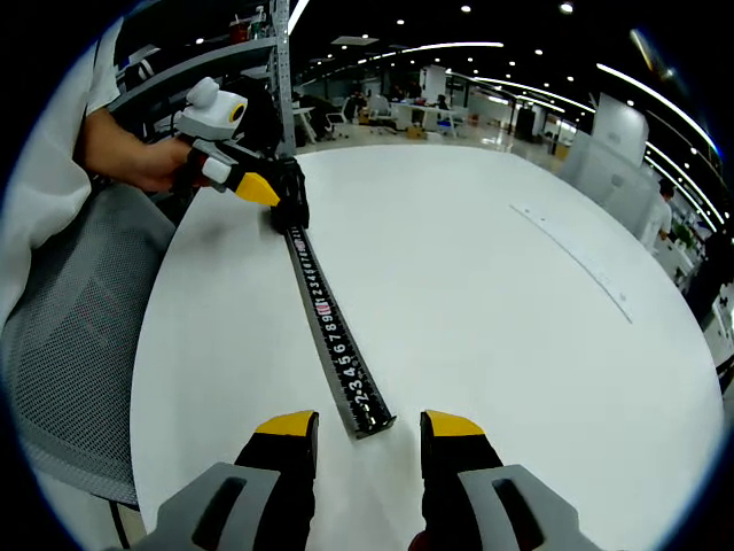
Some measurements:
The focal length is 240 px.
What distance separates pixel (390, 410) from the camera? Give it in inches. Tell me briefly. The camera's distance to pixel (390, 410) comes out to 5.8 inches.
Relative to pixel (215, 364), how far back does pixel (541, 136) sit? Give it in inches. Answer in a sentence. Compared with pixel (215, 364), pixel (541, 136) is farther from the lens by 133.3 inches.
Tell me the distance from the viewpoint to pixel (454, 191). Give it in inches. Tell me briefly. The picture puts pixel (454, 191) at a depth of 14.7 inches.
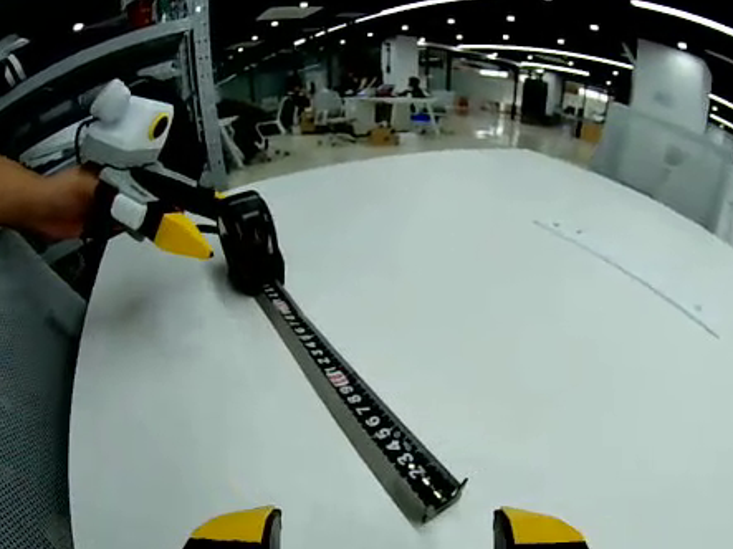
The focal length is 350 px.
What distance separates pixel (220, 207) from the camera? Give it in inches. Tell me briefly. The camera's distance to pixel (220, 207) comes out to 12.5 inches.
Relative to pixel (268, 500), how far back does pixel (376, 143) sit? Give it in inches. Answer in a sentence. Compared with pixel (268, 500), pixel (376, 143) is farther from the lens by 169.1 inches.
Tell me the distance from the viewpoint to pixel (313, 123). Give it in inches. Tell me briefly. The picture puts pixel (313, 123) at a depth of 193.3 inches.
